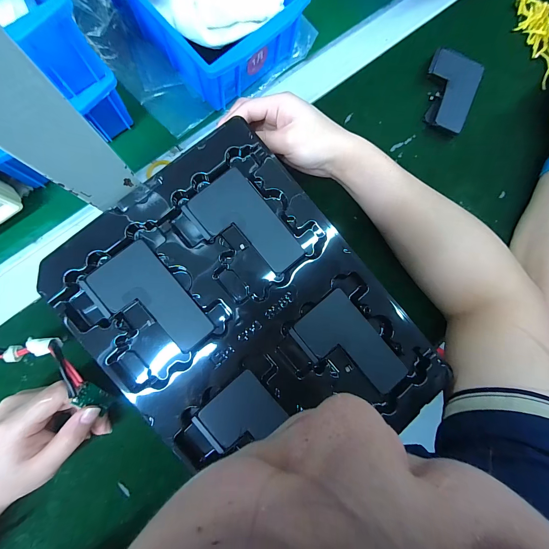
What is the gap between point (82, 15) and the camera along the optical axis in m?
0.299

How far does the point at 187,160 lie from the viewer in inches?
8.90

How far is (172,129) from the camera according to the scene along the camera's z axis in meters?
0.299

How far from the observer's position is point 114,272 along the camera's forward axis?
219 millimetres

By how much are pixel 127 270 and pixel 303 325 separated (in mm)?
151

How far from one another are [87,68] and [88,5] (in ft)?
0.528

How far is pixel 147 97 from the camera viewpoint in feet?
0.982

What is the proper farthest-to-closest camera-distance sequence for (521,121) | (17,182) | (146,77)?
1. (521,121)
2. (146,77)
3. (17,182)

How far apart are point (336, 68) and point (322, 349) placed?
1.062ft

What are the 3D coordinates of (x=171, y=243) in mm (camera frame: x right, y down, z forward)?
(-84, -25, 223)

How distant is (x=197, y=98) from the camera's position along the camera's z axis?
12.05 inches

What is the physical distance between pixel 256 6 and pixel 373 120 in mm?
166

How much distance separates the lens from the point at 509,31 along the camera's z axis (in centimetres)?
35.1

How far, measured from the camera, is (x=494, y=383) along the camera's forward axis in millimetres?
212

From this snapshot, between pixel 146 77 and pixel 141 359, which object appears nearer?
pixel 141 359

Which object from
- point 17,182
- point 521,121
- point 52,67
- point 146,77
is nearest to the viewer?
point 52,67

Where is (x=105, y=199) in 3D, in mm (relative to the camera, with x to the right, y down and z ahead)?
(-131, -58, 212)

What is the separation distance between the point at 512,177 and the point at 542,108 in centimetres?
10.1

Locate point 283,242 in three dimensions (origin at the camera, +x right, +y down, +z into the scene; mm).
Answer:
(8, -27, 234)

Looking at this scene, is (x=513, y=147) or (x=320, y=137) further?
(x=513, y=147)

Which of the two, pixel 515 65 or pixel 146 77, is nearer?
pixel 146 77

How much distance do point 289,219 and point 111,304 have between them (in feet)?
0.522

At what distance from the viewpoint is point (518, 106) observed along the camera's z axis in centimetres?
33.9
